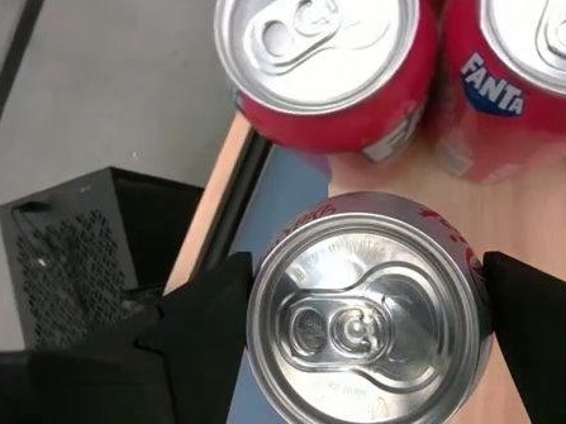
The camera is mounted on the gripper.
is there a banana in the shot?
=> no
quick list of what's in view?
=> soda cans, black gripper fingers, wooden surface, black mesh box
What's the sideways correction so the jaws line up with the silver Diet Coke can located at (365, 304)?
=> 0.2 cm left.
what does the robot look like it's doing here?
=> gripping a drink container
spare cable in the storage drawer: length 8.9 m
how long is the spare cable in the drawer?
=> 8.9 m
